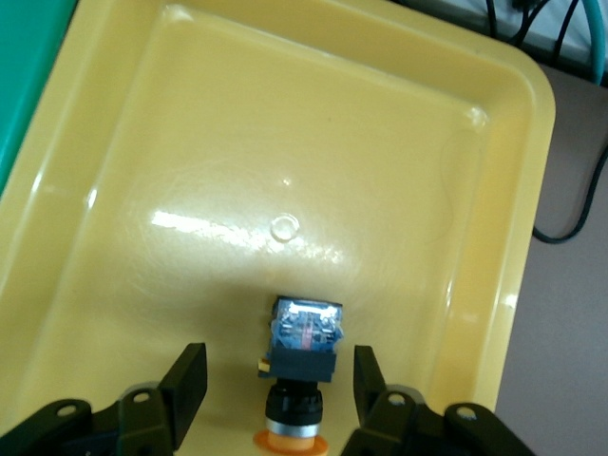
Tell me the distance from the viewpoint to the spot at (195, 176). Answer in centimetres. about 20.9 cm
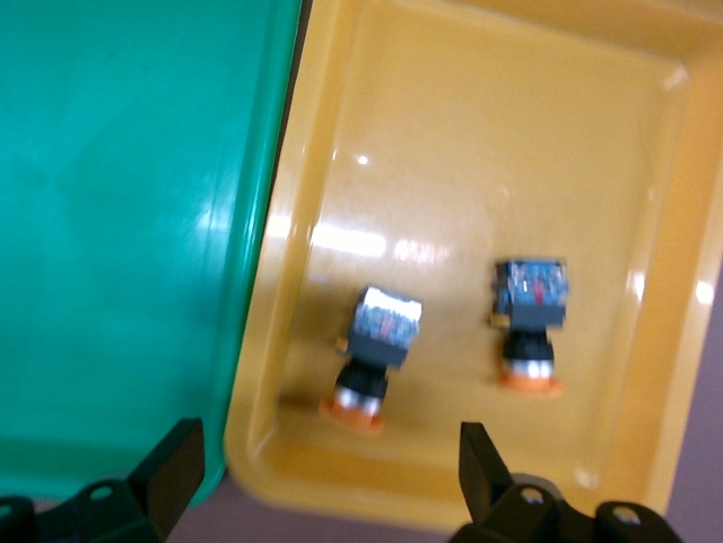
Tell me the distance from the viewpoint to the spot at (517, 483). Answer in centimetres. about 11.1 cm
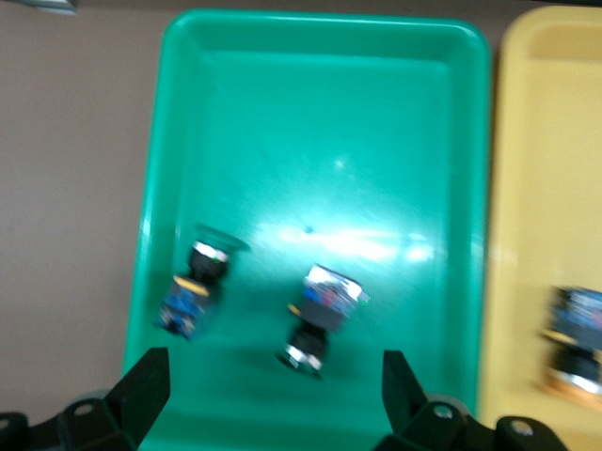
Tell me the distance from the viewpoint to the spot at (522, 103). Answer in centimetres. about 28.9 cm
